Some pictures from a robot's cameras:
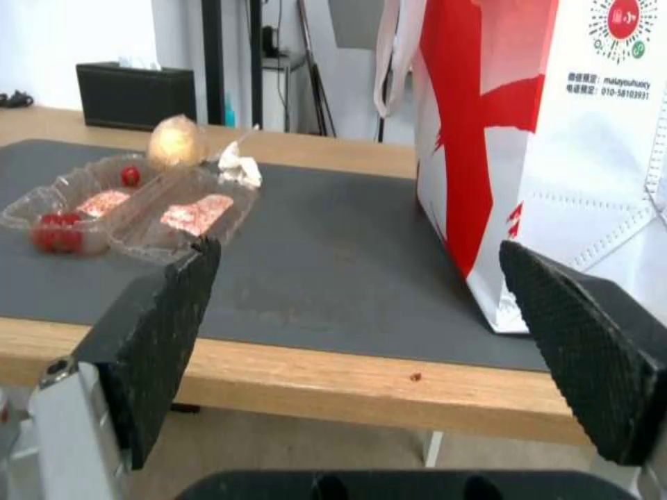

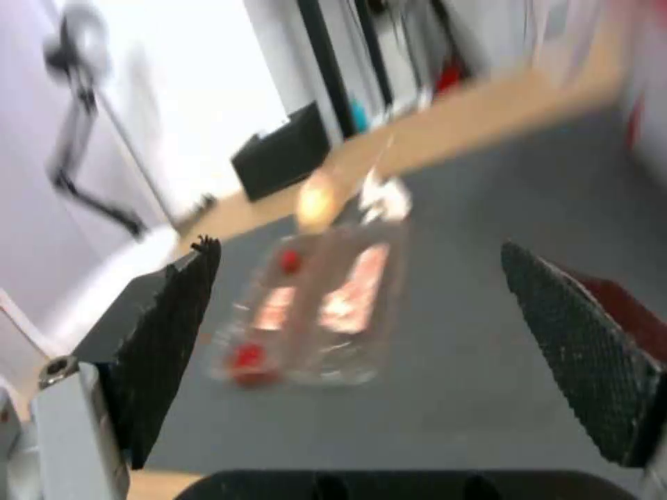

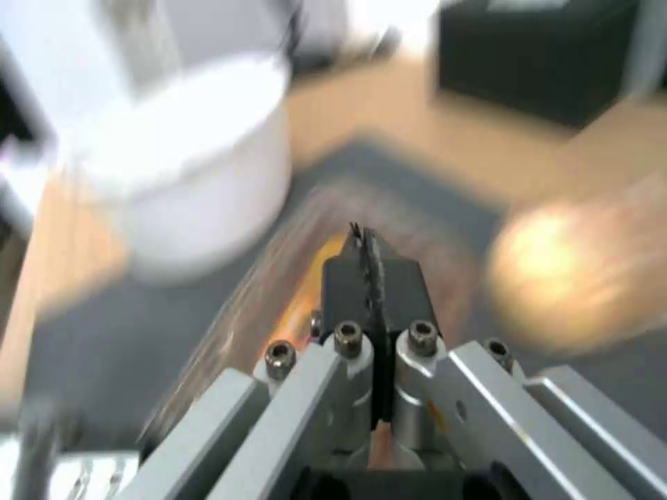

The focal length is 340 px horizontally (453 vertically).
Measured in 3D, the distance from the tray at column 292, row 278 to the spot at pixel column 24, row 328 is 26.8 centimetres.
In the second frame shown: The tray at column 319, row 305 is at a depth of 42.0 centimetres.
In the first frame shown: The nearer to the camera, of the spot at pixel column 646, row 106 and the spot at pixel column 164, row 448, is the spot at pixel column 646, row 106.
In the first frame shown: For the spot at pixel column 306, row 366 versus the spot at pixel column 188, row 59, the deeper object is the spot at pixel column 188, row 59.
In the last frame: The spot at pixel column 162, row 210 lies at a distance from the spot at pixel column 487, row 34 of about 38.9 centimetres.
